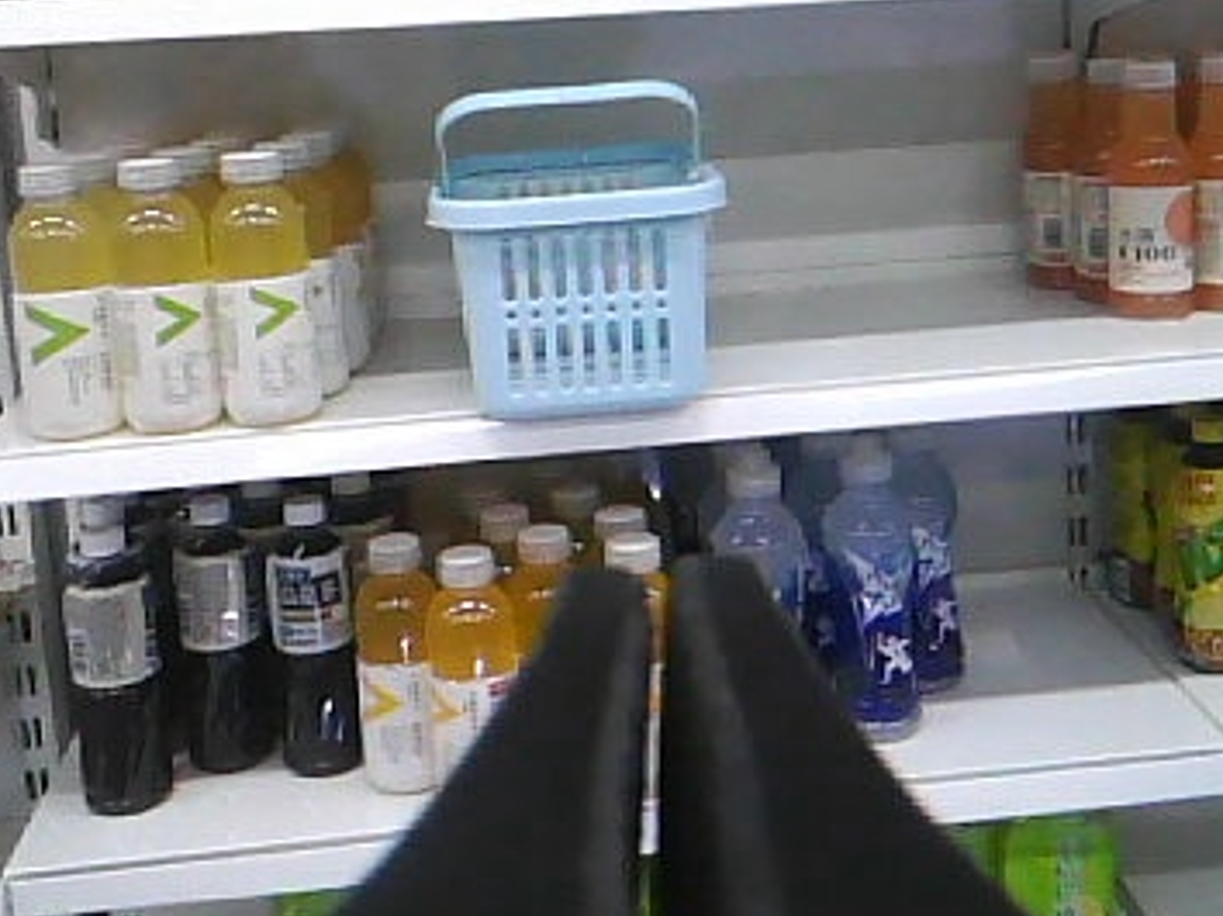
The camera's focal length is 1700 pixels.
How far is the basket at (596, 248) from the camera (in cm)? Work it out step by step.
Real span: about 16.3 cm
Edges: (454, 261), (705, 239)
Apparent span = sqrt((705 - 454)^2 + (261 - 239)^2) = 252 px
Depth = focal length * real span / apparent span = 1700 * 16.3 / 252 = 110.0 cm
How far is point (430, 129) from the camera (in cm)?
146.8
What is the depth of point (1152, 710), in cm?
132.4
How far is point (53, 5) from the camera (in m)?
1.057
